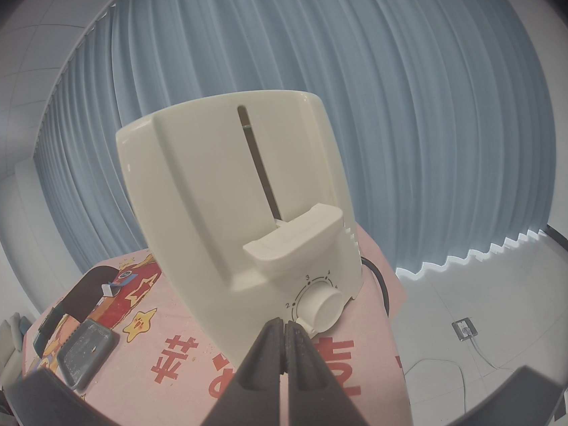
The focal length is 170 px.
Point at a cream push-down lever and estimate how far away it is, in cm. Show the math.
Position in the image: (294, 238)
Edges: (256, 267), (343, 218)
Size in pixels = sqrt((343 - 256)^2 + (267 - 218)^2) = 100 px
Real size ≈ 4.6 cm
Distance = focal length * real size / size in pixels = 170 * 4.6 / 100 = 7.8 cm
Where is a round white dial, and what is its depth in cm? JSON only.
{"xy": [319, 306], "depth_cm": 8.9}
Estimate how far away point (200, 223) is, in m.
0.061
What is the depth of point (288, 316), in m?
0.092
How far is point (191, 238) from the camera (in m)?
0.060
